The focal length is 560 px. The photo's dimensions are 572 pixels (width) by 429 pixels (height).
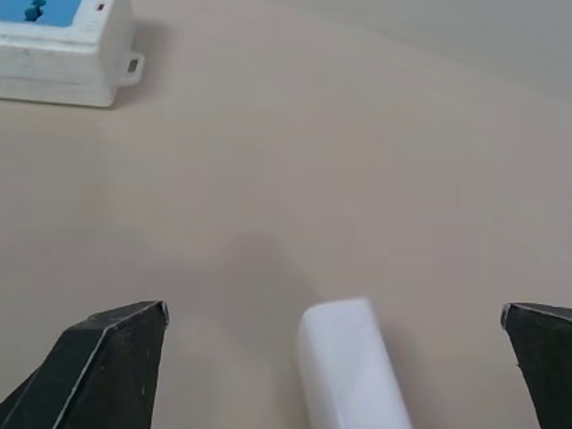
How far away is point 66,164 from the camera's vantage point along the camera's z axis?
0.23 metres

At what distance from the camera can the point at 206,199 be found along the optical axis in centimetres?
23.1

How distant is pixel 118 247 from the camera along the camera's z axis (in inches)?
8.34

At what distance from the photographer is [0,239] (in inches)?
8.20

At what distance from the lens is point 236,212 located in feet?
0.75

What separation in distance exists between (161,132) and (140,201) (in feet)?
0.13

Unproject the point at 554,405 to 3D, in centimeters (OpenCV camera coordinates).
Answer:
(4.2, 3.0, 8.4)

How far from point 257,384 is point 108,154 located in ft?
0.40

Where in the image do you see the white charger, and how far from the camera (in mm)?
(355, 391), 165 mm

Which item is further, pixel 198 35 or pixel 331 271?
pixel 198 35

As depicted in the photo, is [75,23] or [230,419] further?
[75,23]

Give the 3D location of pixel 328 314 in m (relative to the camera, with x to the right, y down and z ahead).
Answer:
(0.014, 0.033, 0.182)

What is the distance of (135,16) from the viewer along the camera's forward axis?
0.30 m

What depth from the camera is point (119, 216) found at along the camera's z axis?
0.725 ft

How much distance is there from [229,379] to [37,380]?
12.3cm

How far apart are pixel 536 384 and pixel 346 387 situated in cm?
8.3

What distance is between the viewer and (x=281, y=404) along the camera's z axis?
0.587ft
